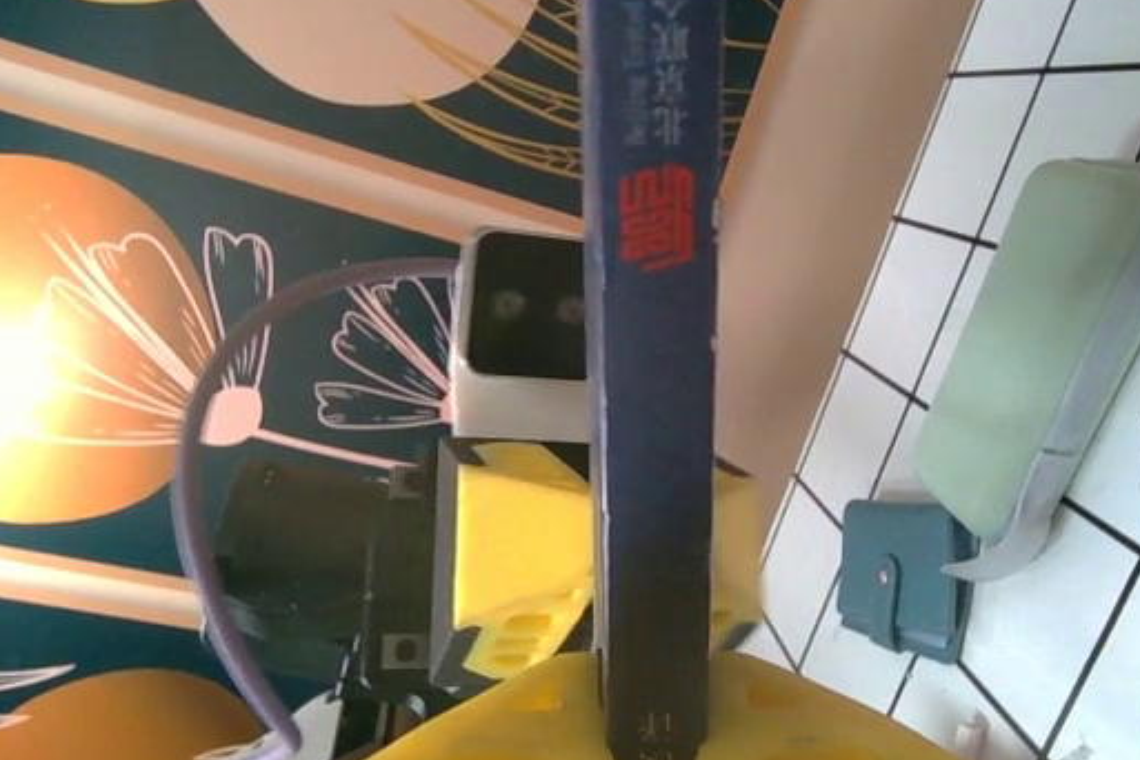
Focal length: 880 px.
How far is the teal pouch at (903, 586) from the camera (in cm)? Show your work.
Physical size ≈ 8.2 cm
Endpoints: (897, 652), (912, 501)
Size in the image = √((912 − 897)² + (652 − 501)²) = 152 px
Distance = focal length × physical size ÷ size in the image = 880 × 8.2 ÷ 152 = 47.5 cm
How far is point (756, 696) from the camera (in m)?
0.079
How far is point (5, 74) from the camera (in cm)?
54.5
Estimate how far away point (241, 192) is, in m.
0.589
